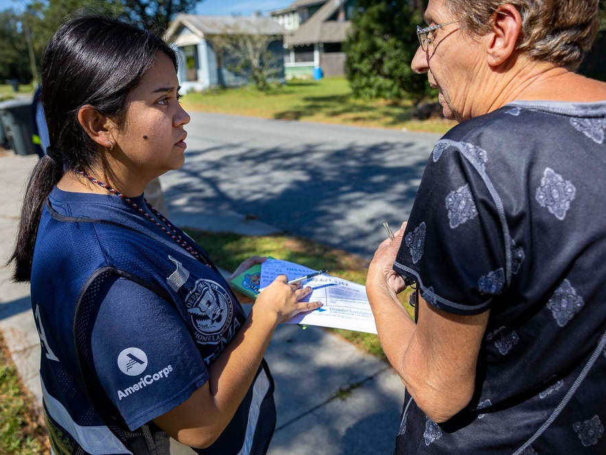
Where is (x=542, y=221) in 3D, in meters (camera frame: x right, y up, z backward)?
(0.46, 0.01, -0.93)

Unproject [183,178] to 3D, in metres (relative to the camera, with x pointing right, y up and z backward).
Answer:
(-2.24, 0.92, -8.97)

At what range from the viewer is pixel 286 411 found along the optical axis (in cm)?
286

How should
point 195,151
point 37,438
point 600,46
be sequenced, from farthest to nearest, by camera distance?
point 600,46 → point 195,151 → point 37,438

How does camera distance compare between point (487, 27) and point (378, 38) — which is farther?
point (378, 38)

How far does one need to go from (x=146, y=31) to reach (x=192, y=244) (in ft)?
2.30

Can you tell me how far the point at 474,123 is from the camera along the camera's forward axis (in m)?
0.99

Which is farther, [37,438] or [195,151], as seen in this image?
[195,151]

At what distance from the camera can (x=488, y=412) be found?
1146 millimetres

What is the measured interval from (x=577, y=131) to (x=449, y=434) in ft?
2.48

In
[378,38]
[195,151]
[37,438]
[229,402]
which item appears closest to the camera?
[229,402]

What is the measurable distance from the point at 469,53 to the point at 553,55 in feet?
0.59

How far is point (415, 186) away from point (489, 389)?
634cm

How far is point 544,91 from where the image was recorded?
1048 millimetres

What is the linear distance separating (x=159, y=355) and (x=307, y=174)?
7503mm

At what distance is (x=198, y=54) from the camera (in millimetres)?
33602

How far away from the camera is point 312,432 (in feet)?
8.84

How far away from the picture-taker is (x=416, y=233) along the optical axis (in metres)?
1.05

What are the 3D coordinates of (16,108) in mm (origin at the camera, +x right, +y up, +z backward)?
(-6644, 2762, -10926)

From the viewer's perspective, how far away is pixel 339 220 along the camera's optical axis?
6084mm

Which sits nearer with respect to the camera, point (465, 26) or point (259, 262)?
point (465, 26)

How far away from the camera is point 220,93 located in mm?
31208

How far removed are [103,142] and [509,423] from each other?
50.3 inches
